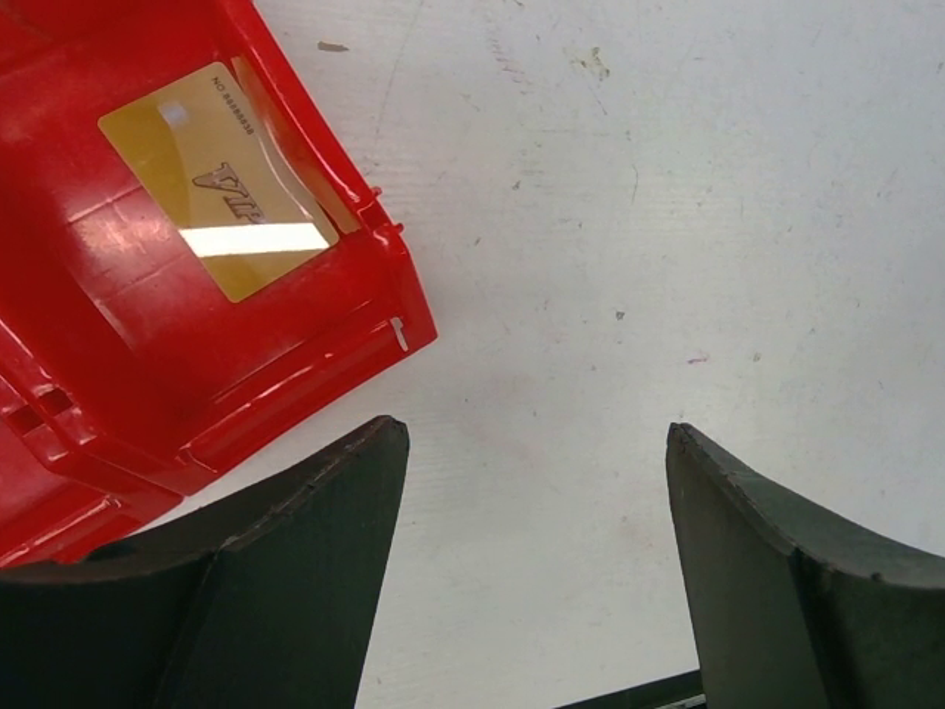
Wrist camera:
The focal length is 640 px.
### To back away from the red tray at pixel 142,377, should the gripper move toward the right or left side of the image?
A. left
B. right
B. right

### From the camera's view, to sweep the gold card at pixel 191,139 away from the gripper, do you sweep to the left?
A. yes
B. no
A. yes

